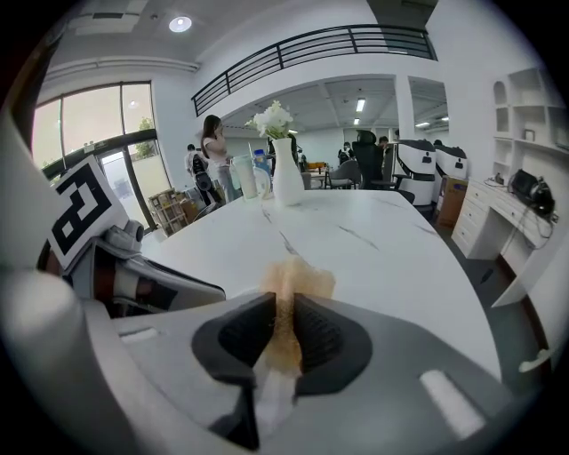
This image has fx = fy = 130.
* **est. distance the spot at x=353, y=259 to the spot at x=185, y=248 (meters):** 0.373
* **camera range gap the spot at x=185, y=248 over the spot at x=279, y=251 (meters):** 0.058
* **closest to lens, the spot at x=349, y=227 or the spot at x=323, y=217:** spot at x=349, y=227
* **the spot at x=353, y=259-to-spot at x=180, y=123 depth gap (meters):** 2.627
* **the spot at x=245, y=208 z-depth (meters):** 0.488
